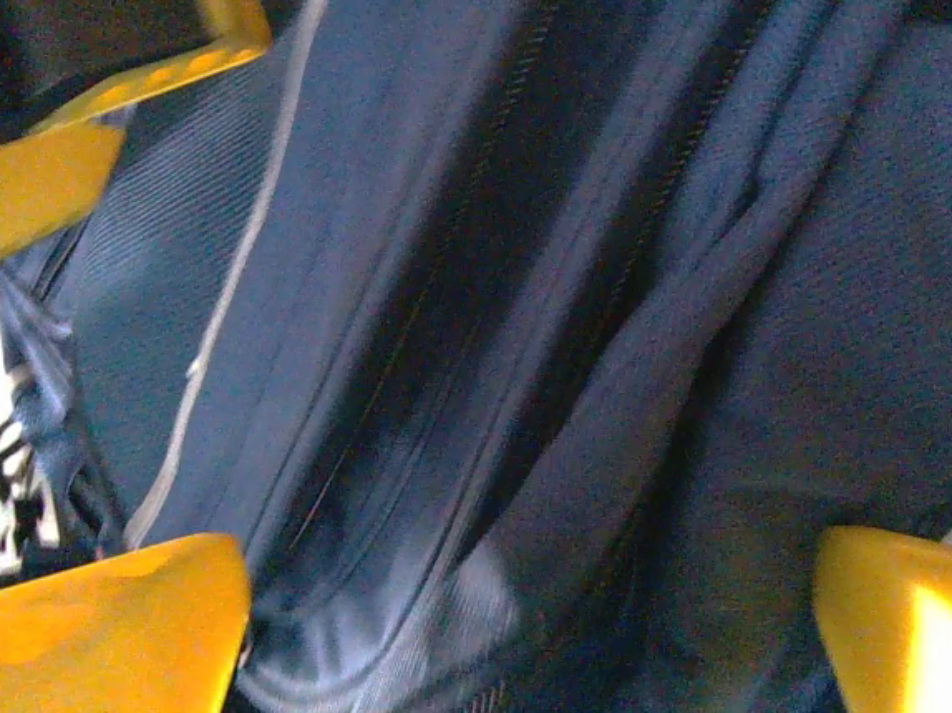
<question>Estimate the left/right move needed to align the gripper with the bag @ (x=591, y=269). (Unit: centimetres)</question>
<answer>right: 0.9 centimeters</answer>
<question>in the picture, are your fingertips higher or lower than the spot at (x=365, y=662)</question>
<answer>higher</answer>
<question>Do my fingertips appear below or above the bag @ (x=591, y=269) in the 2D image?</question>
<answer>below</answer>
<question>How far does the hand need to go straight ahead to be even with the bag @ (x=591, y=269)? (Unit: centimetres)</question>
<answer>1.9 centimeters</answer>
